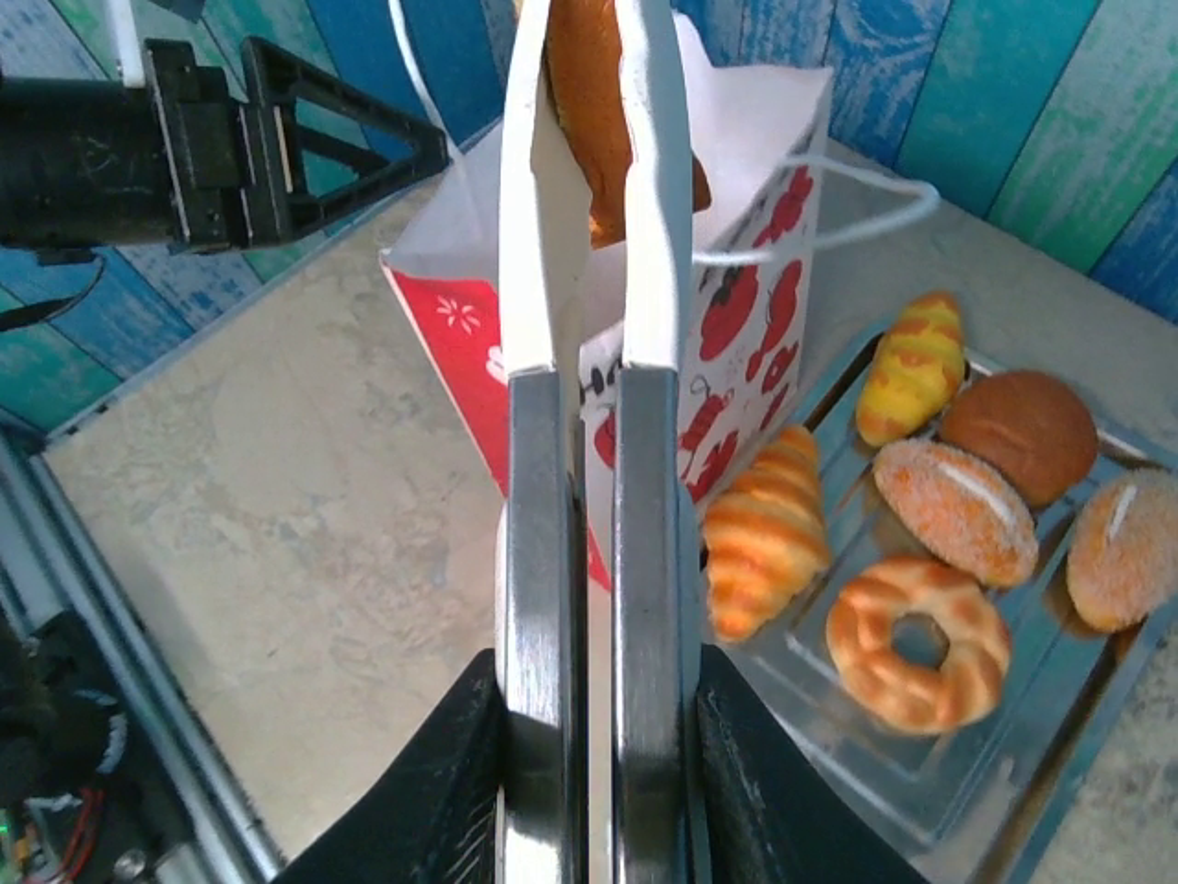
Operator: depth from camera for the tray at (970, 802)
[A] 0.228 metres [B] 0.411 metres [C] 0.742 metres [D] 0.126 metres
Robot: B
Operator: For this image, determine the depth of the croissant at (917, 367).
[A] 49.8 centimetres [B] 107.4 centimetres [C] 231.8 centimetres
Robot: A
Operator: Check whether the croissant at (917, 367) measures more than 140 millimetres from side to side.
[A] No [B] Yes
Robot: A
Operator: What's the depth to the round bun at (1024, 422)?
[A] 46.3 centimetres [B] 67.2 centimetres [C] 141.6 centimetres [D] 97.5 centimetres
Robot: A
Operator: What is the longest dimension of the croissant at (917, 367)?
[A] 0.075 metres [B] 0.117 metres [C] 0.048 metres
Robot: B
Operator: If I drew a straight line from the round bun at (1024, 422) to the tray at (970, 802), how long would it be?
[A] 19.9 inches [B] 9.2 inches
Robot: B
